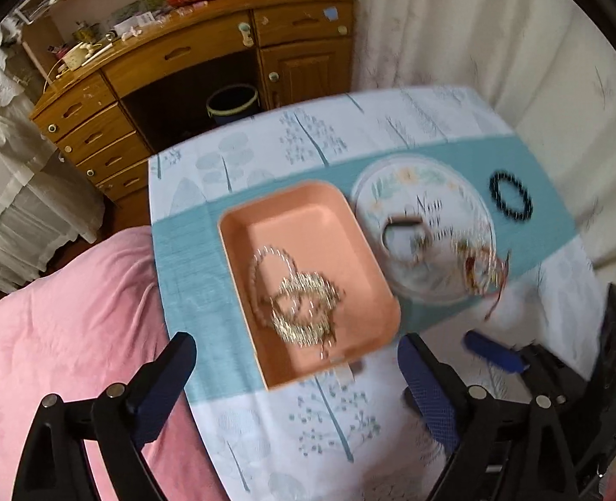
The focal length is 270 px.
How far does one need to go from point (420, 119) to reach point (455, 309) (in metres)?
0.302

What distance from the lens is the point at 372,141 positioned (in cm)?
34.9

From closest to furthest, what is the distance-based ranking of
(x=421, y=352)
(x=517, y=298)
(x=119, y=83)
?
(x=421, y=352), (x=517, y=298), (x=119, y=83)

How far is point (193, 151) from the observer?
0.351 m

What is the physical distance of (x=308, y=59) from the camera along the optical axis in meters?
0.764

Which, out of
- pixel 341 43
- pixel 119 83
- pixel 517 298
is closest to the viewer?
pixel 517 298

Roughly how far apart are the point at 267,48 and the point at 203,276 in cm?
80.3

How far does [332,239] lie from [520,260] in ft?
0.883

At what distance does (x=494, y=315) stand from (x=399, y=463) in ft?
0.663

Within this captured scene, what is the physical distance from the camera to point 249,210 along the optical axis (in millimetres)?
272

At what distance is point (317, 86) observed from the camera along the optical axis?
88.6 cm

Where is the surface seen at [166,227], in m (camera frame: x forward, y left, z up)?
(0.305, 0.180, 0.031)

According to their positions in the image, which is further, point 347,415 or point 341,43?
point 341,43

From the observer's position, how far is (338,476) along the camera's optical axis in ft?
0.651

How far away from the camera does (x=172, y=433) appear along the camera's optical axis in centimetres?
33.3

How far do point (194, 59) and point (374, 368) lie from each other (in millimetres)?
920

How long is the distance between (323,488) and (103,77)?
108.5 cm

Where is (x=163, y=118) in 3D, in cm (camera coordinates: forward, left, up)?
(100.4, 66.6, 62.9)

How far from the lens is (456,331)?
0.828 feet

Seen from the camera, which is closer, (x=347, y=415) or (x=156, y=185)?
(x=347, y=415)

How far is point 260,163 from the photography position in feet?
1.103

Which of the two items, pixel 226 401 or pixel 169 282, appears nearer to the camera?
pixel 226 401

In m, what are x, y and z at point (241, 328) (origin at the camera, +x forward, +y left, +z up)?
(0.259, 0.068, -0.080)
